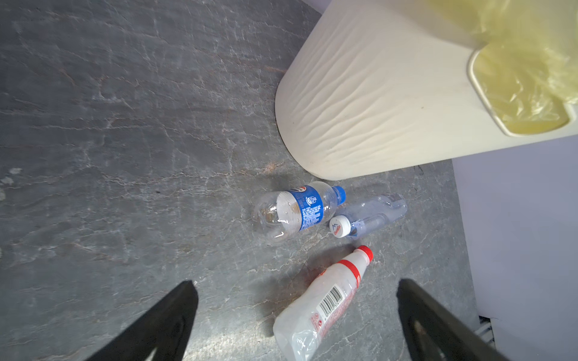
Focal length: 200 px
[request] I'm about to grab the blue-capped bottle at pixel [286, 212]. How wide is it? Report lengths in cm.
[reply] ~5.4 centimetres
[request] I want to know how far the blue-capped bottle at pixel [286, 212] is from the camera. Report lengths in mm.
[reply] ~250 millimetres
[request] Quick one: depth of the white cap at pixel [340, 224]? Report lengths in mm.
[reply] ~324 millimetres
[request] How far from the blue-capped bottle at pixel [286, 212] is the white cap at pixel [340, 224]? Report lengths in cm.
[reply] ~11.6 centimetres
